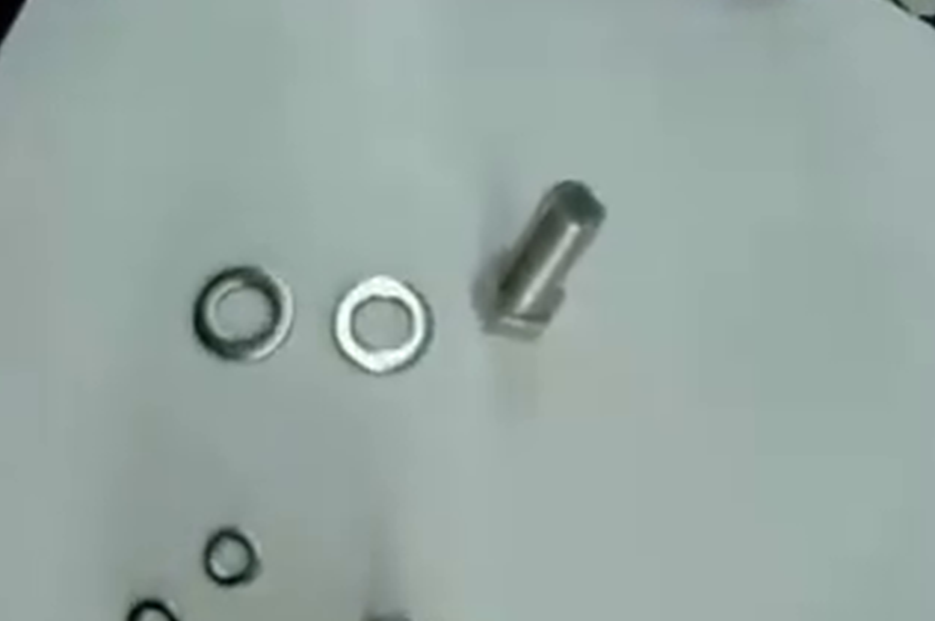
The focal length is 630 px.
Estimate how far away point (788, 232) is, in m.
0.264
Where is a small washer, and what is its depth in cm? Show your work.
Pixel: (380, 288)
Edges: (349, 292), (416, 359)
Size in pixels = sqrt((416 - 349)**2 + (359 - 292)**2) = 95 px
Physical size ~ 3.4 cm
Distance = focal length * physical size / size in pixels = 630 * 3.4 / 95 = 22.5 cm
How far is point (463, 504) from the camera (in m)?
0.205
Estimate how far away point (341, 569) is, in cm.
19.4
